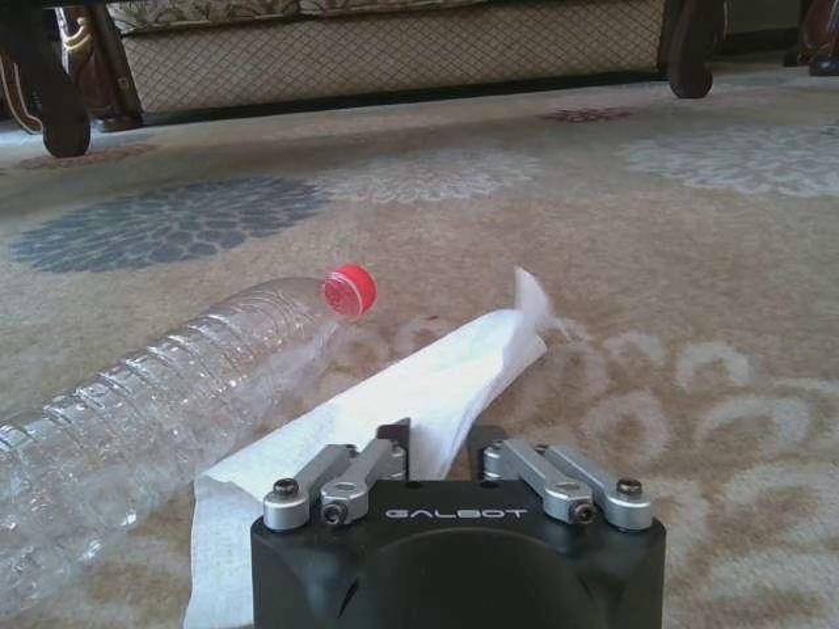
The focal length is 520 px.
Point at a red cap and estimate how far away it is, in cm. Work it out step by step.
Pixel: (348, 287)
Endpoints: (332, 273), (368, 308)
Span in pixels = √((368 - 332)² + (308 - 273)²) = 50 px
Physical span ≈ 3.0 cm
Distance from the camera = focal length × physical span / span in pixels = 520 × 3.0 / 50 = 31.2 cm
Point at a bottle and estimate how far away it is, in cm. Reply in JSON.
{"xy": [92, 461], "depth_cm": 19.5}
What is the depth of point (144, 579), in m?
0.190
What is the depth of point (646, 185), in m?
0.599
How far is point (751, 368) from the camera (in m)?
0.275
